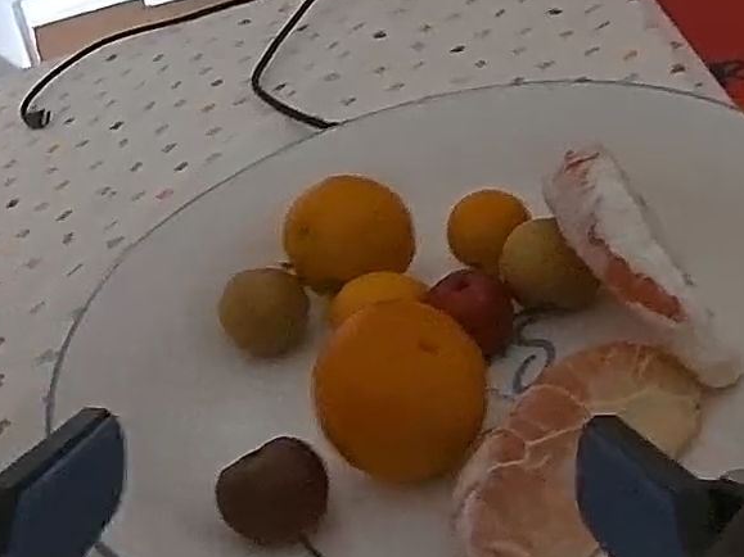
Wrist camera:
To fit around the orange at [398, 384], the fingers should spread 3.9cm.
Measured across, the small fruit at [264, 309] comes to 2.4cm.
Given the orange at [398, 384] and the small fruit at [264, 309], the farther one from the lens is the small fruit.
